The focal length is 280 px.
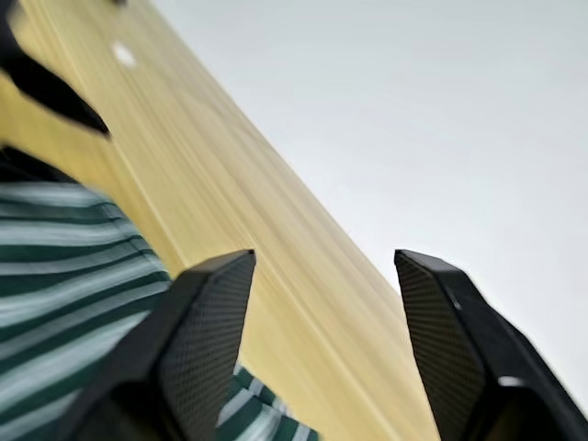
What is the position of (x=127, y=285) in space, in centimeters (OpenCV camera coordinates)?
(-11.1, 3.2, 18.3)

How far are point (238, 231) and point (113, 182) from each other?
13.9 cm

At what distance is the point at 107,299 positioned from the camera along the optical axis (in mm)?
168

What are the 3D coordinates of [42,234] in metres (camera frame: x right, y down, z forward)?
(-0.150, -0.001, 0.164)

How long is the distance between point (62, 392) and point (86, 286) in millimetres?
60

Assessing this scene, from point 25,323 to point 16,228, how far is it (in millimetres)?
57

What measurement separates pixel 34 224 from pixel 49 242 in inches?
0.54

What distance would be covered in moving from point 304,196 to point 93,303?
498 millimetres

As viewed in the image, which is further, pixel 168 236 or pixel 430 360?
pixel 168 236

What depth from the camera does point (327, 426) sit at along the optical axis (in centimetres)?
23.5

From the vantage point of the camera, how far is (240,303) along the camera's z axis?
91mm

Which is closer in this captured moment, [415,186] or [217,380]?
[217,380]

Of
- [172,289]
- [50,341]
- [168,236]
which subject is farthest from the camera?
[168,236]

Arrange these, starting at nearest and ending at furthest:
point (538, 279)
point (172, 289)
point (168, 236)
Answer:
point (172, 289)
point (168, 236)
point (538, 279)

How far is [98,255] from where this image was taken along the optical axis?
183 millimetres

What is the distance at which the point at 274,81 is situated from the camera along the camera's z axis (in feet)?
2.16

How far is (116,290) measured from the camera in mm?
175

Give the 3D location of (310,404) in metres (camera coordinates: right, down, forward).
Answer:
(0.013, 0.144, 0.239)

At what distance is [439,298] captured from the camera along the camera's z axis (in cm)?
6.7

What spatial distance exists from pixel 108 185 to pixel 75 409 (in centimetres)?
23.9

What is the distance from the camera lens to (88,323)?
15.3 cm

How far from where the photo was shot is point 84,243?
180 mm

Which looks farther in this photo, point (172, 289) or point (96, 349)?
point (96, 349)
